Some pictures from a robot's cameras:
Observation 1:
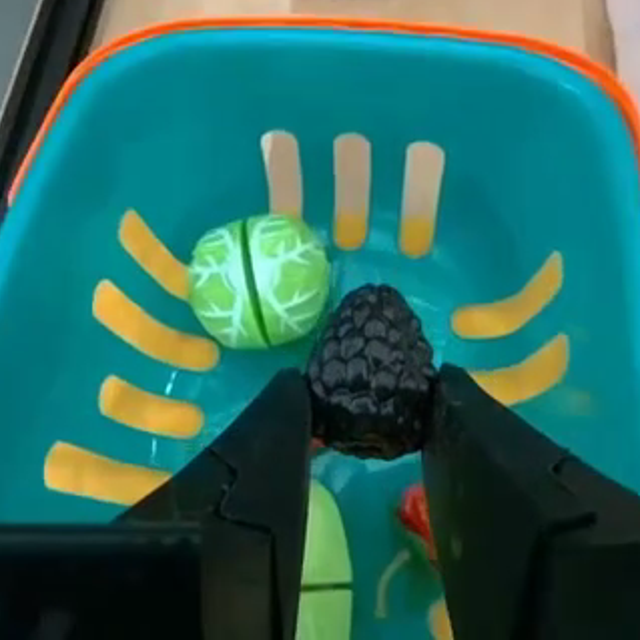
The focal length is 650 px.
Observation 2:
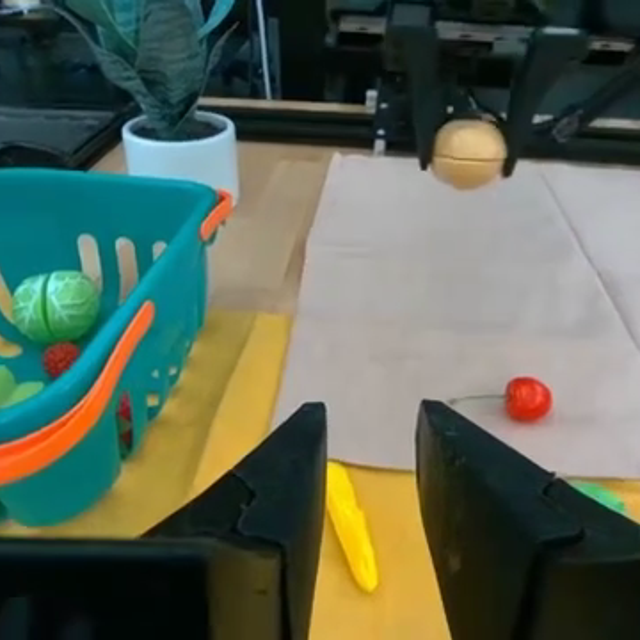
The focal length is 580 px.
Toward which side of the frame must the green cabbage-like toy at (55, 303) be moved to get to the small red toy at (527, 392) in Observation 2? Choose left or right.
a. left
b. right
b
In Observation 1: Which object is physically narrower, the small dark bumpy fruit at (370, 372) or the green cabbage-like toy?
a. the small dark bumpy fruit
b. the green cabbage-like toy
a
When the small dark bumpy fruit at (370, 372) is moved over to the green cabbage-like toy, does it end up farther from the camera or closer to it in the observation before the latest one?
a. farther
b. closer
a
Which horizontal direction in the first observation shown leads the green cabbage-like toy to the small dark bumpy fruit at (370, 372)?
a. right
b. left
a
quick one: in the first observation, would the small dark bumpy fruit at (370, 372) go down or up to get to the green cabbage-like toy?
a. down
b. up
b
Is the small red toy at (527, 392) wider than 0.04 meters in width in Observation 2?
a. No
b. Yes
a
